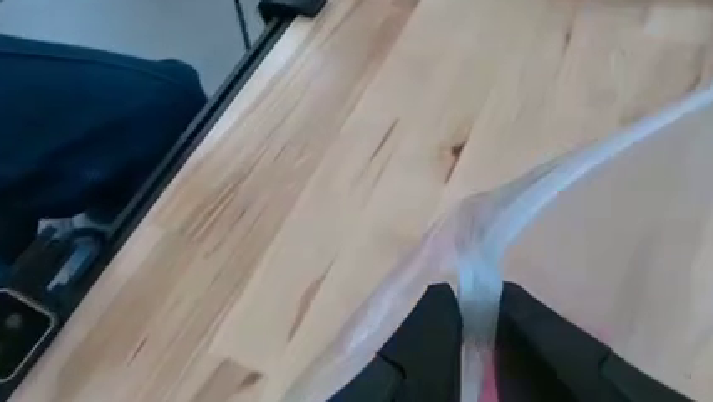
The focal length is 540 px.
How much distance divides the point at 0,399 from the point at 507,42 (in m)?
0.397

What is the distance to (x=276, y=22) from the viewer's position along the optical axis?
47.4 centimetres

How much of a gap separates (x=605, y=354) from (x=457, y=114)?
0.315 m

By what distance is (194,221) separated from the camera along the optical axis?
1.220 ft

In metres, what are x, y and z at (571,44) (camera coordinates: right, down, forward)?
(0.157, -0.114, 0.384)

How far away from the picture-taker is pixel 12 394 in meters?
0.330

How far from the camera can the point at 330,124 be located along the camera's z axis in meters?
0.394

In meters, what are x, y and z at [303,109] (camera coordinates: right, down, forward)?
(-0.037, -0.066, 0.409)

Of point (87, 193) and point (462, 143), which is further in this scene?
point (87, 193)

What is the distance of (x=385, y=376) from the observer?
2.65 inches

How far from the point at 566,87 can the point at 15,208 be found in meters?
0.539

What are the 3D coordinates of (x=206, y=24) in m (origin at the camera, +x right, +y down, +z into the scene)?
(-0.452, -0.541, 1.753)

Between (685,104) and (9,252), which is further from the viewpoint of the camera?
(9,252)

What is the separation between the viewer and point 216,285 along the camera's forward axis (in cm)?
33.9

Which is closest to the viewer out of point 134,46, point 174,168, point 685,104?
point 685,104

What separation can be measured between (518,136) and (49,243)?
11.76 inches

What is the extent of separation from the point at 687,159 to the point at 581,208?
0.074 meters

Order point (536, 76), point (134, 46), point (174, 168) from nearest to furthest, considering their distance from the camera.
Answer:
point (536, 76), point (174, 168), point (134, 46)

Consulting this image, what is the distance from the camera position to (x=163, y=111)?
1.957 ft

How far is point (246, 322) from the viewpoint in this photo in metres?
0.320

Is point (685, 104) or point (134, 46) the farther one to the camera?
point (134, 46)

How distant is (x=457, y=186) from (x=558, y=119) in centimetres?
8.4

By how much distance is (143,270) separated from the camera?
359 mm
